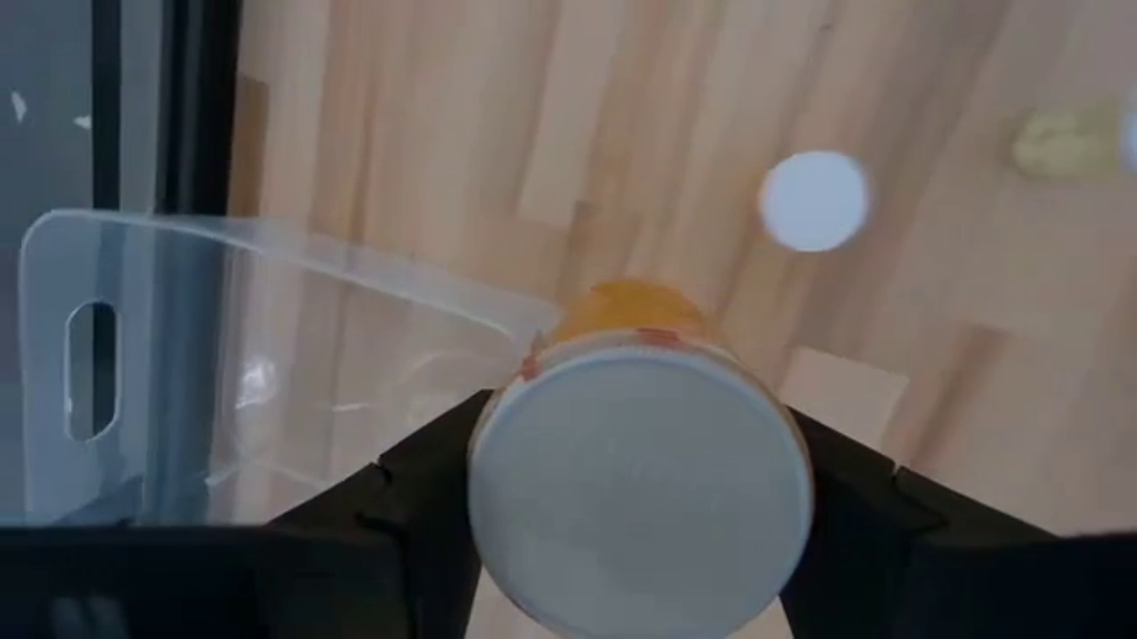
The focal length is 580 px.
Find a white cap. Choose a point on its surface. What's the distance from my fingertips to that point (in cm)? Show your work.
Where the fingertips would meet: pixel (626, 425), depth ≈ 11.0 cm
White cap: pixel (814, 187), depth ≈ 14.4 cm
Forward = object depth - fingertip depth = 14.4 - 11.0 = 3.4 cm
Right of the fingertips ≈ 5.1 cm
Down from the fingertips ≈ -5.4 cm
Straight-line distance = √(forward² + right² + down²) = √(3.4² + 5.1² + (-5.4)²) = 8.2 cm
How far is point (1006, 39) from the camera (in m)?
0.18
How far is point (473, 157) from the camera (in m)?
0.22
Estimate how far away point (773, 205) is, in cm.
14.8
